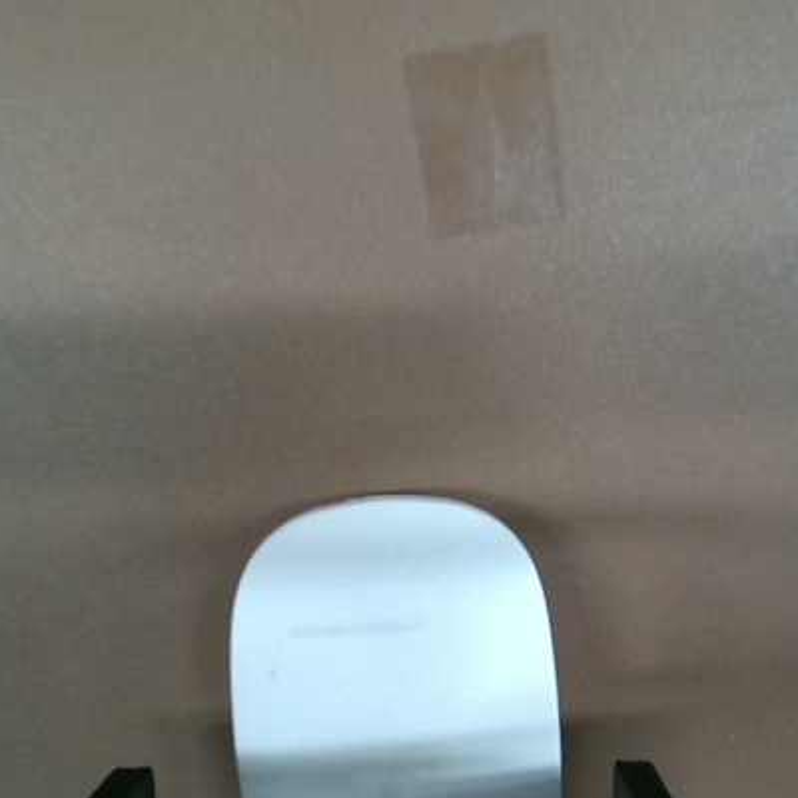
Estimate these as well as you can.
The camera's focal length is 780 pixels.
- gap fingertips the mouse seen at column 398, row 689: 3.4 centimetres
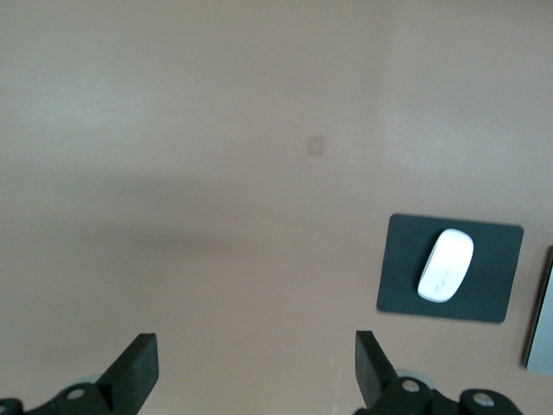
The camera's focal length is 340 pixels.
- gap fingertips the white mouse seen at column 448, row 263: 42.1 centimetres
